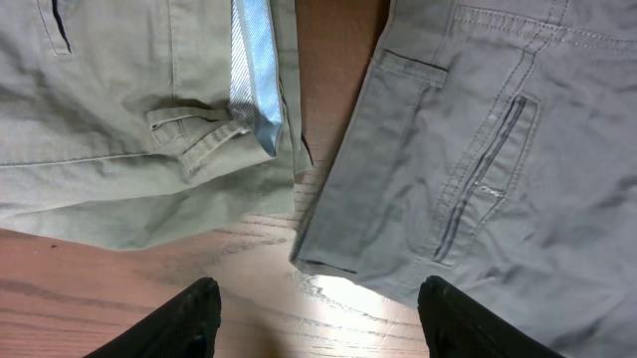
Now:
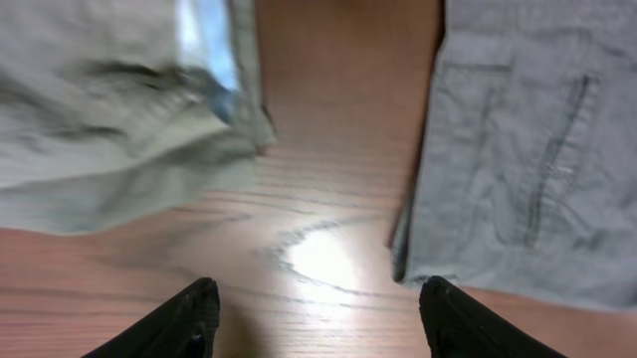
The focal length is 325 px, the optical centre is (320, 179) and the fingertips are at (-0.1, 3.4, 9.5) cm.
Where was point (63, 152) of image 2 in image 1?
[125, 177]
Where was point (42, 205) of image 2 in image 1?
[100, 222]
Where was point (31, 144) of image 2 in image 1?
[98, 169]
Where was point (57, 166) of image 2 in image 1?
[119, 189]
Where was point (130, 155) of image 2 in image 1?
[183, 181]
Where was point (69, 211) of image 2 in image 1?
[122, 228]
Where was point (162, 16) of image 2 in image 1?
[219, 57]
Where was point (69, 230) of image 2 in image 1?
[120, 246]
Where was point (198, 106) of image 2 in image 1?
[246, 138]
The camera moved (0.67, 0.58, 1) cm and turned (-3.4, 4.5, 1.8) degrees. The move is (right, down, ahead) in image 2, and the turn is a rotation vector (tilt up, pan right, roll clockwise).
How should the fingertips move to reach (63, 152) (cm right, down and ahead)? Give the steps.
In image 1: (125, 177)
Lens distortion: small, but the point shifts too little to triangulate reliably
Estimated depth ≈ 17.4 cm
Right of the camera ≈ -14.0 cm
Down from the camera ≈ -1.5 cm
From the fingertips = (right, down, depth) - fingertips = (-14.0, -1.5, 17.4) - (-0.1, 3.4, 9.5) = (-13.9, -4.9, 7.9) cm
Would the fingertips close on that exact spot? no
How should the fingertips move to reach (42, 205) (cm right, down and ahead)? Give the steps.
In image 1: (100, 222)
Lens distortion: small
Without the rotation = (100, 222) rotated by (3.4, -4.5, -1.8) degrees = (64, 212)
Disparity in x = 64 - 42 = 22 px
Pixels from centre = 64 - 320 = -256 px
Depth = (focal length * move right - pixels from centre * move ahead) / disparity = (325 * 0.67 - (-256) * 1) / 22 = (217.75 - (-256)) / 22 = 473.75 / 22 = 21.5 cm
Right of the camera ≈ -18.7 cm
Down from the camera ≈ 1.7 cm
From the fingertips = (right, down, depth) - fingertips = (-18.7, 1.7, 21.5) - (-0.1, 3.4, 9.5) = (-18.6, -1.7, 12.0) cm
Would the fingertips close on that exact spot? no
